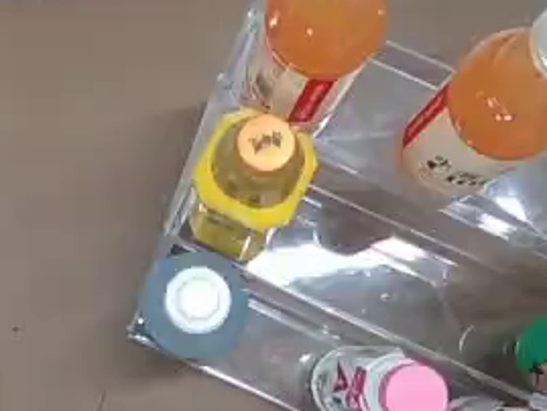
Question: Quick one: depth of the point at x=265, y=379?
Answer: 674 millimetres

Question: How far is the point at x=324, y=222 from where the picture was taken?
Answer: 681 millimetres

Question: What depth does the camera see the point at x=312, y=33 at?
Answer: 395 millimetres

Question: In terms of distance from the camera, does the point at x=230, y=13 exceed the point at x=326, y=19? Return a boolean.
Answer: true

Question: Looking at this photo, what's the depth of the point at x=70, y=367?
Answer: 656 millimetres

